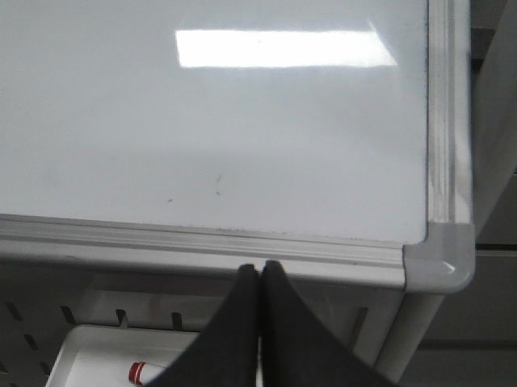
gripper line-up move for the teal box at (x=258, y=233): Not in view.
Wrist camera up/down from the tool axis toward the white tray at (x=98, y=364): Down.
